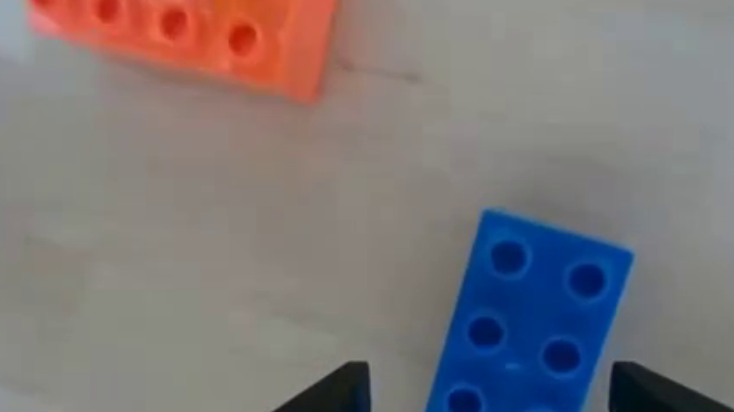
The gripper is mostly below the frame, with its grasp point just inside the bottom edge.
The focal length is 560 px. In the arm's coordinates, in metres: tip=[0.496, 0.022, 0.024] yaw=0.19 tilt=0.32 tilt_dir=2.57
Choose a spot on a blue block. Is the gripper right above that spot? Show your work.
Blue block: pixel (544, 279)
Where the gripper would land: (508, 373)
Error right in the image ≈ 0.007 m
Error up in the image ≈ 0.020 m
Image right, in the arm's axes = (cos(yaw), sin(yaw)) = (cos(0.19), sin(0.19)) = (0.982, 0.189)
Image up, in the arm's axes = (-sin(yaw), cos(yaw)) = (-0.189, 0.982)
Move = error right * image right + error up * image up = 0.007 * (0.982, 0.189) + 0.020 * (-0.189, 0.982) = (0.003, 0.021) m
New position = tip + move = (0.496, 0.022) + (0.003, 0.021) = (0.499, 0.043) m
Length of the move = sqrt(0.003^2 + 0.021^2) = 0.021 m
Lined up (within 0.02 m)? 0.021 >= 0.02, so no
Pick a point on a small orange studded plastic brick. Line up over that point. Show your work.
Small orange studded plastic brick: pixel (244, 33)
Where the gripper would land: (508, 373)
Error right in the image ≈ -0.061 m
Error up in the image ≈ 0.073 m
Image right, in the arm's axes = (cos(yaw), sin(yaw)) = (cos(0.19), sin(0.19)) = (0.982, 0.189)
Image up, in the arm's axes = (-sin(yaw), cos(yaw)) = (-0.189, 0.982)
Move = error right * image right + error up * image up = -0.061 * (0.982, 0.189) + 0.073 * (-0.189, 0.982) = (-0.074, 0.060) m
New position = tip + move = (0.496, 0.022) + (-0.074, 0.060) = (0.422, 0.082) m
Length of the move = sqrt((-0.074)^2 + 0.060^2) = 0.095 m
Already lined up (within 0.02 m)? 0.095 >= 0.02, so no
